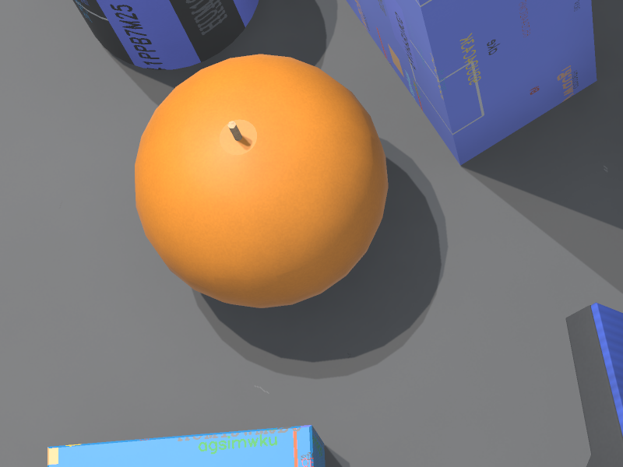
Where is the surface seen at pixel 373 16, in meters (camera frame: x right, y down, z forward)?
(0.021, -0.074, 0.681)

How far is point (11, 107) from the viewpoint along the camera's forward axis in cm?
73.1

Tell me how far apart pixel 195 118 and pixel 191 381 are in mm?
101

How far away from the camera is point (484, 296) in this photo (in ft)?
2.22

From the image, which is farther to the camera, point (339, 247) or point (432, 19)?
point (339, 247)

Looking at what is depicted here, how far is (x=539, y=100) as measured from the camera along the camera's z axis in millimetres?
684

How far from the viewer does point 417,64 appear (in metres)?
0.65

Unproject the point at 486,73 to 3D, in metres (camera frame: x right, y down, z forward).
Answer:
(0.056, -0.051, 0.641)

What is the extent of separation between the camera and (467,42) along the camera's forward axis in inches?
24.18

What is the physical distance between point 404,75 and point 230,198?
0.10 m

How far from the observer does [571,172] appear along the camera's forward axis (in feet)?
2.25

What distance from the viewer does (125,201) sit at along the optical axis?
2.333 ft

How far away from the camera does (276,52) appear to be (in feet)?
2.37

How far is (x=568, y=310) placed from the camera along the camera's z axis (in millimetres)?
671

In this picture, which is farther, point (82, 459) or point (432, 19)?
point (82, 459)

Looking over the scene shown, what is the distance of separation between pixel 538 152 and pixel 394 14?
89mm

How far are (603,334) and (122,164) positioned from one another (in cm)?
26.0

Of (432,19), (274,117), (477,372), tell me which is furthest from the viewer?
(477,372)

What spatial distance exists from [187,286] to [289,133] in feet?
0.31

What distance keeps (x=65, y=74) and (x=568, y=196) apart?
19.0 cm

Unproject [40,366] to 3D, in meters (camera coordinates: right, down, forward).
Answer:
(-0.095, 0.046, 0.695)

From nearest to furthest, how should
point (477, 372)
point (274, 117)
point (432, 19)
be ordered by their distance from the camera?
point (432, 19) → point (274, 117) → point (477, 372)
